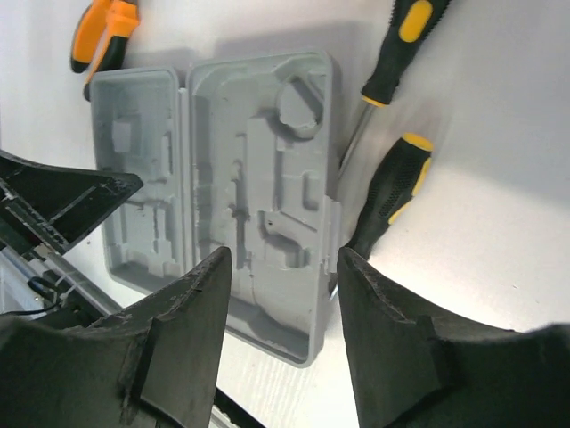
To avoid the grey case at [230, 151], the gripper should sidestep right.
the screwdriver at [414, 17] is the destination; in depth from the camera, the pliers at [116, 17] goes closer
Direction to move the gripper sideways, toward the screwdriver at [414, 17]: right.
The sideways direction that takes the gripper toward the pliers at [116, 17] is left.
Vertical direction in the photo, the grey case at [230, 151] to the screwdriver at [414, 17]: up.
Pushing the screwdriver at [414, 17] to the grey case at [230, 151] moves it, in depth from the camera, farther
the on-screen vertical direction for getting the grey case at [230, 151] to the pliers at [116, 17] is up
